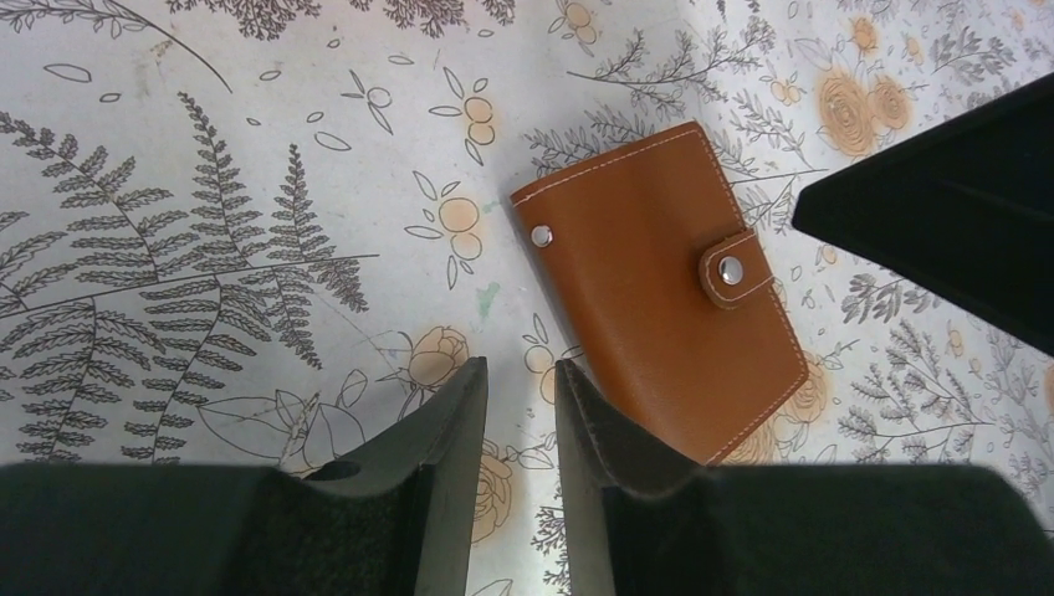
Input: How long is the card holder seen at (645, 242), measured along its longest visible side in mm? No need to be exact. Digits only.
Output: 104
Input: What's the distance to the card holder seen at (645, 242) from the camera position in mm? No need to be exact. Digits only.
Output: 171
